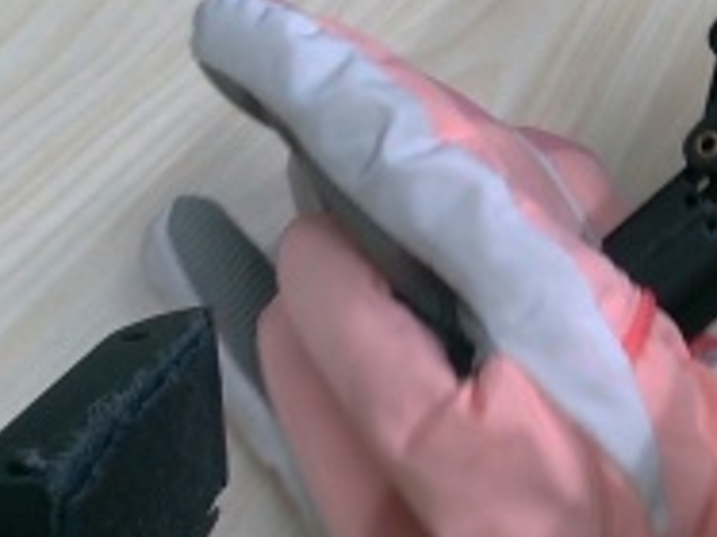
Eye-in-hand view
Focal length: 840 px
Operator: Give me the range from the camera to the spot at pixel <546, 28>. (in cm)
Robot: The spot at pixel <546, 28> sits about 27.5 centimeters away.
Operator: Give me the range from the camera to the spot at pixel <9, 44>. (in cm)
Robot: The spot at pixel <9, 44> sits about 25.2 centimeters away.
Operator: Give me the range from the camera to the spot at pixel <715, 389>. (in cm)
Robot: The spot at pixel <715, 389> sits about 12.3 centimeters away.
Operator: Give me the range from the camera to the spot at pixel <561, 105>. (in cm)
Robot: The spot at pixel <561, 105> sits about 25.7 centimeters away.
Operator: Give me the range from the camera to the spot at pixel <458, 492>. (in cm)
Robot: The spot at pixel <458, 492> sits about 12.5 centimeters away.
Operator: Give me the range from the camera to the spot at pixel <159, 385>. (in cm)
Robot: The spot at pixel <159, 385> sits about 8.2 centimeters away.
